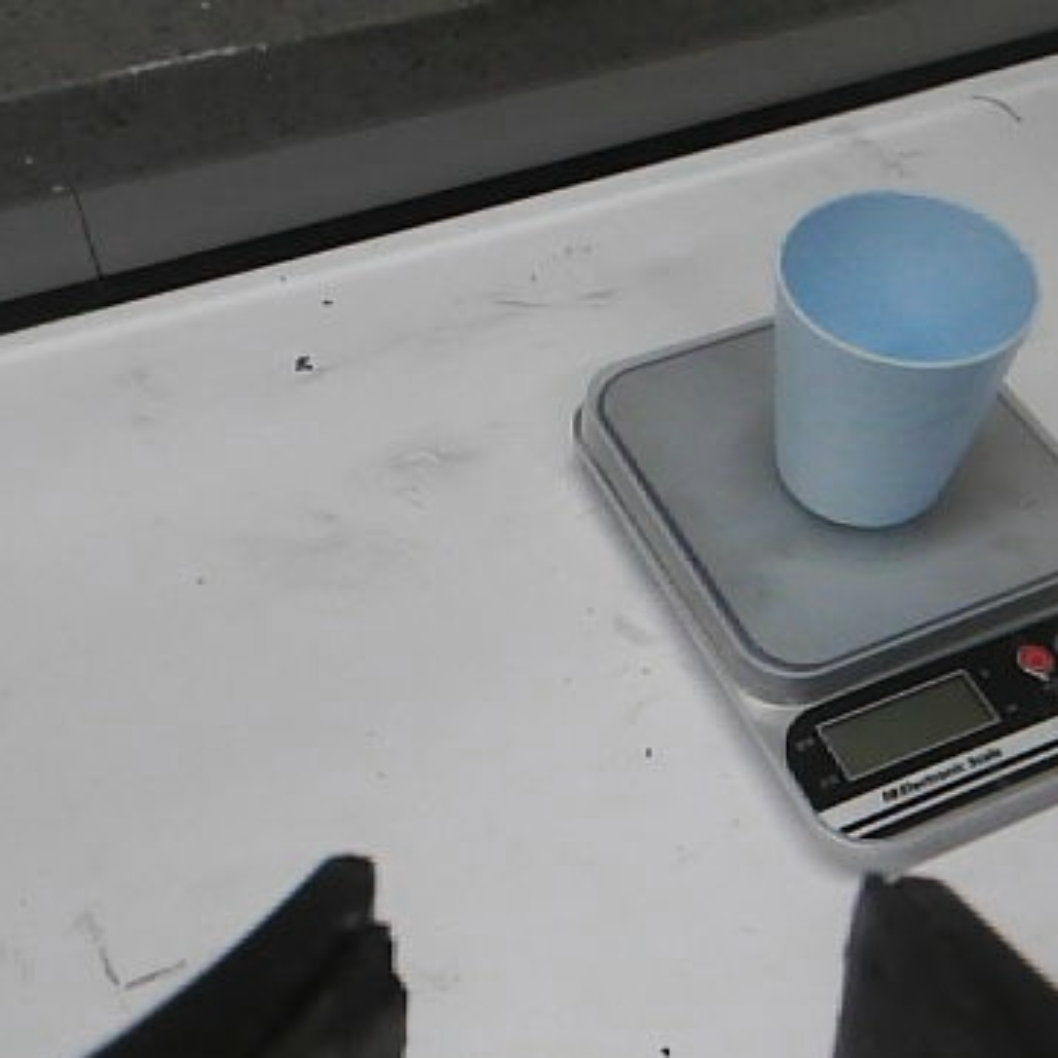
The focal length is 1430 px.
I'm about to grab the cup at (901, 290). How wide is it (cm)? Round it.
Approximately 7 cm

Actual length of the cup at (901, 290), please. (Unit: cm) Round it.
Approximately 10 cm

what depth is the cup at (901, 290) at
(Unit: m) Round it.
Approximately 0.45 m

